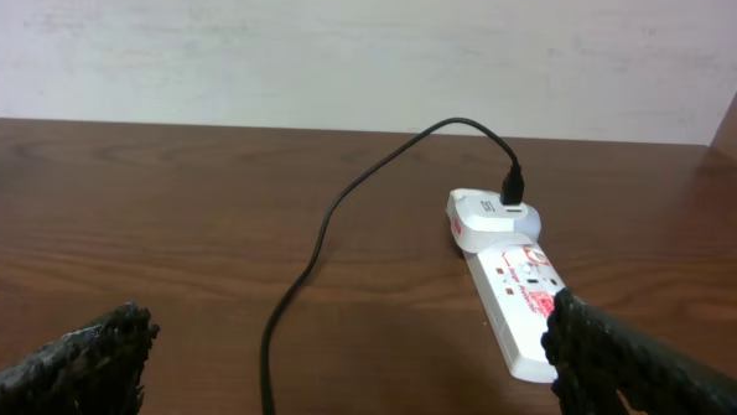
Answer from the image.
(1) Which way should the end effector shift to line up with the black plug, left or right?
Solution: right
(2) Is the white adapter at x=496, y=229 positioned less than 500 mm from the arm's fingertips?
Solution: yep
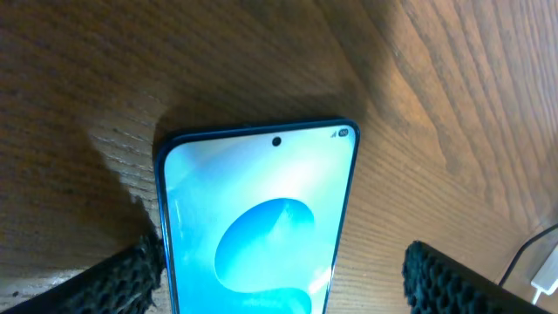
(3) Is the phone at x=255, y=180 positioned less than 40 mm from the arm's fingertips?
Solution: yep
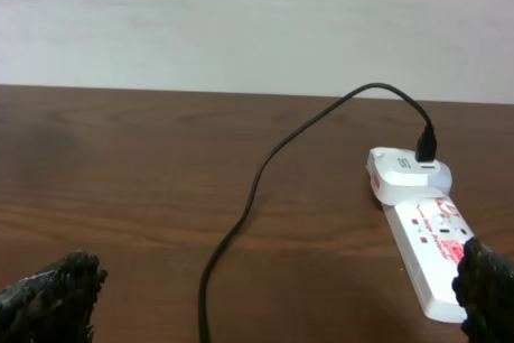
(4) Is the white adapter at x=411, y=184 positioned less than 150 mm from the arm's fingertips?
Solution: nope
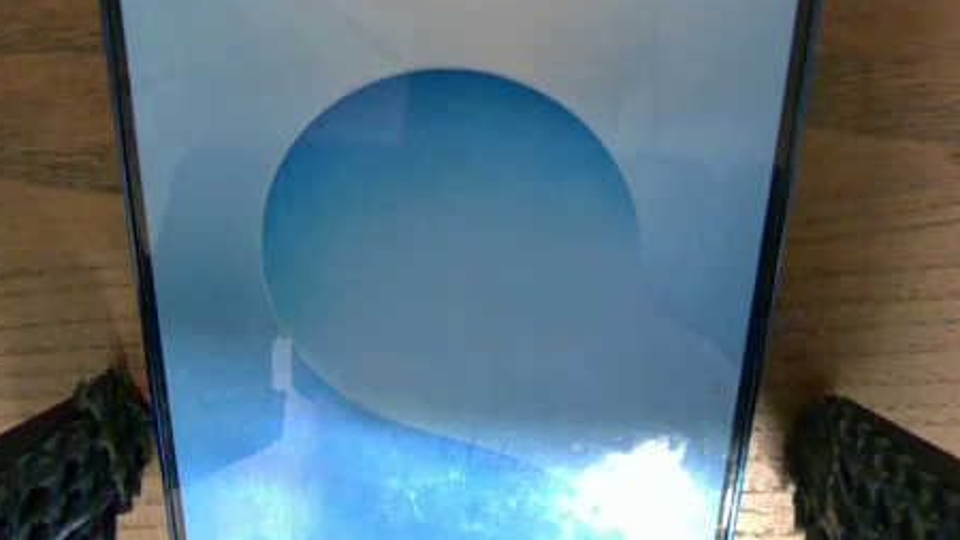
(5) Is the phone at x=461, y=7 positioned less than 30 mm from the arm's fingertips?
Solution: nope
